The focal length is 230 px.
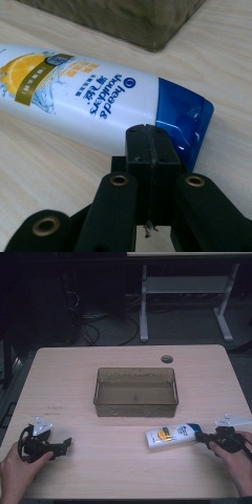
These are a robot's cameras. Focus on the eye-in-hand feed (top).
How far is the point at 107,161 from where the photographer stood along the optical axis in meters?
0.143

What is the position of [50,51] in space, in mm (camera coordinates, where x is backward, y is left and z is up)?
(-157, 53, 51)

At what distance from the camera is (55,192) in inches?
5.44

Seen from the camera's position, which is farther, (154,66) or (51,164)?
(154,66)

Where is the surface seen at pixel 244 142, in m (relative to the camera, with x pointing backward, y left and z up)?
(-0.136, -0.070, -0.010)

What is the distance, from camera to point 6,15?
0.257 m

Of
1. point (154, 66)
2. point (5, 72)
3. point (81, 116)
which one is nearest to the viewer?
point (81, 116)

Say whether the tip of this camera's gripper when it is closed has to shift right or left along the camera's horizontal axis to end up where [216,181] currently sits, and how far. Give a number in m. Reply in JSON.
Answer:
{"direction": "right", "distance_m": 0.044}

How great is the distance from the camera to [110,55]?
19.4 cm

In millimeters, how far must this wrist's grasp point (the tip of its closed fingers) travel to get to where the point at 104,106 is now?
26

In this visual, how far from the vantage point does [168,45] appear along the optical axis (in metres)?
0.188

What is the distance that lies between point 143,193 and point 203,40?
153 millimetres

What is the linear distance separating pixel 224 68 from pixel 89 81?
10.0cm

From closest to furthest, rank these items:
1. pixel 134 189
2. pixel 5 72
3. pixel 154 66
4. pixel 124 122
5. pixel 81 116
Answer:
pixel 134 189 < pixel 124 122 < pixel 81 116 < pixel 5 72 < pixel 154 66

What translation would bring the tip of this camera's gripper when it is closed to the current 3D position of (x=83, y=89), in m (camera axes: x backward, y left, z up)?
(-0.017, 0.031, 0.027)

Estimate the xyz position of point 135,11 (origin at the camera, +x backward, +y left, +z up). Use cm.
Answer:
(-16.1, -0.7, 8.2)

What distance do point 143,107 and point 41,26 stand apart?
18.9 centimetres

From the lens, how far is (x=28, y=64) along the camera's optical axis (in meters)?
0.147

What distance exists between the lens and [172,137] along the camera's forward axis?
0.094 meters

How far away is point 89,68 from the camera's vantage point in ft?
0.451

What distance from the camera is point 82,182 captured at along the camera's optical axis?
0.139 meters

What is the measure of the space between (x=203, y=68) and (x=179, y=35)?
42 millimetres

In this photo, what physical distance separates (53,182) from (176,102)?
92mm

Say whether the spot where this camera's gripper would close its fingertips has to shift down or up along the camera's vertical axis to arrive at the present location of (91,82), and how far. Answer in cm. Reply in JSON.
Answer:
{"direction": "up", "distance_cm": 3.2}

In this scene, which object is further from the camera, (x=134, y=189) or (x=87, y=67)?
(x=87, y=67)

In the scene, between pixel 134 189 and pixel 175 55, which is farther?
pixel 175 55

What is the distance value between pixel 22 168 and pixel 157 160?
0.111 meters
